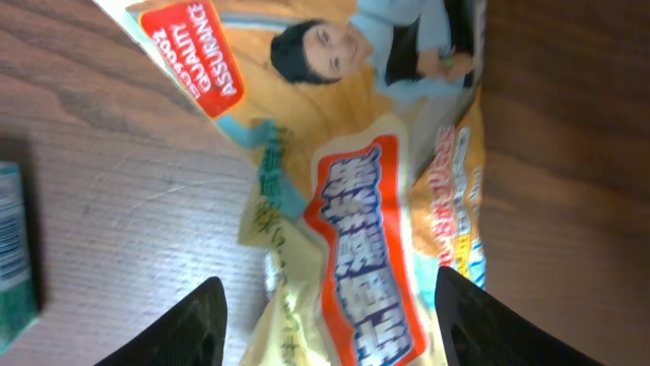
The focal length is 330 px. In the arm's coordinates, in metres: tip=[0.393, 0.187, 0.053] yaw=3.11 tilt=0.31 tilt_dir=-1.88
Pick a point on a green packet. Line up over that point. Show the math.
Green packet: at (18, 310)
Going straight down, the gripper lands at: (311, 239)
Error right in the picture ≈ -0.121 m
Error up in the picture ≈ -0.024 m
Picture right, in the arm's axes = (cos(yaw), sin(yaw)) = (cos(3.11), sin(3.11)) = (-1.000, 0.032)
Picture up, in the arm's axes = (-sin(yaw), cos(yaw)) = (-0.032, -1.000)
Move = error right × picture right + error up × picture up = -0.121 × (-1.000, 0.032) + (-0.024) × (-0.032, -1.000) = (0.122, 0.020) m
Target = tip + move = (0.393, 0.187) + (0.122, 0.020) = (0.515, 0.207) m
Length of the move = √(0.122² + 0.020²) = 0.124 m
Lined up before moving (within 0.02 m)? 0.124 ≥ 0.02, so no
